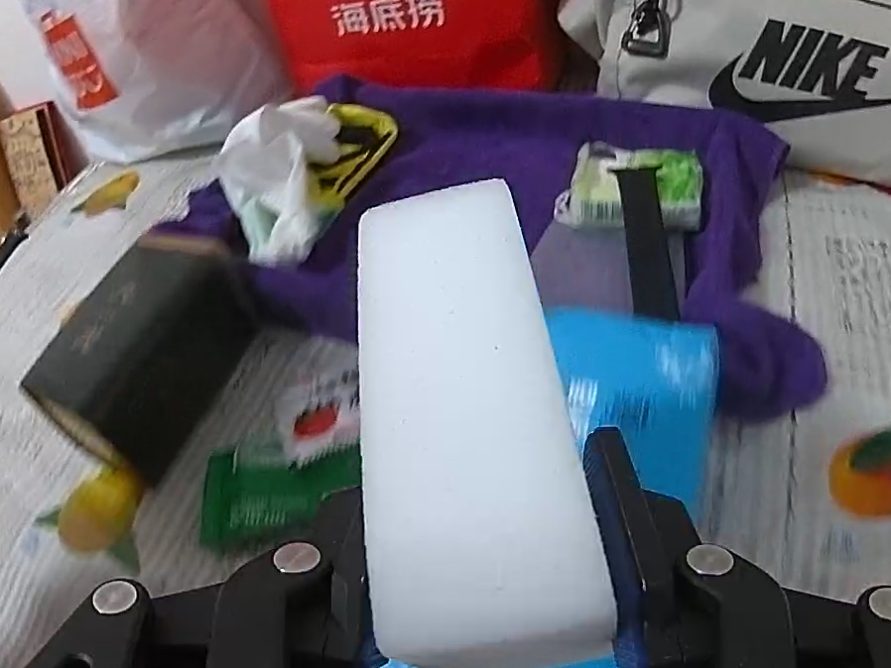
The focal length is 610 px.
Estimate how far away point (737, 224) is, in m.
0.301
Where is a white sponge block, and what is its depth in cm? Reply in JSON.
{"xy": [482, 546], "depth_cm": 7.2}
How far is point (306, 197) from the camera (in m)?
0.354
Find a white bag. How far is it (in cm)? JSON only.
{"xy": [890, 50], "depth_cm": 30.3}
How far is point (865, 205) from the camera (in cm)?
34.5
